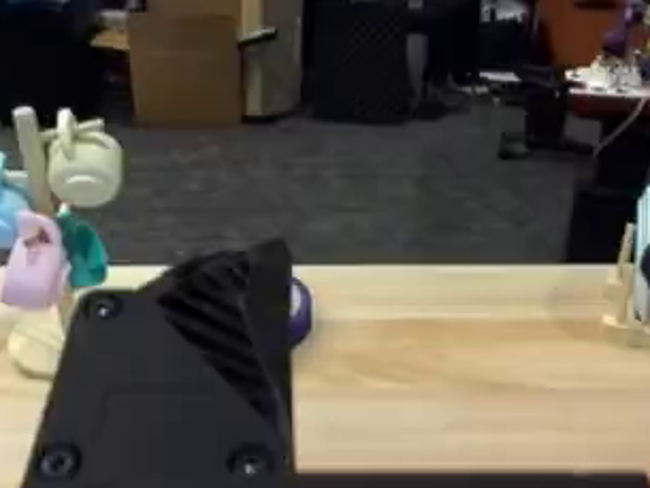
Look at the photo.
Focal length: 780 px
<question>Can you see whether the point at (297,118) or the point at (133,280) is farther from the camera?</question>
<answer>the point at (297,118)</answer>
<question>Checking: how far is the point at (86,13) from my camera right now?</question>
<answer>around 348.9cm</answer>
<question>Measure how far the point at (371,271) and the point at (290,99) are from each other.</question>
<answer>around 275.7cm</answer>
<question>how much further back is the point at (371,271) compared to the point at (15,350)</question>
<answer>around 12.4cm</answer>
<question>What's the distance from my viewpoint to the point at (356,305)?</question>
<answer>around 70.3cm</answer>
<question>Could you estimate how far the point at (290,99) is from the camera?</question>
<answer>around 341.8cm</answer>
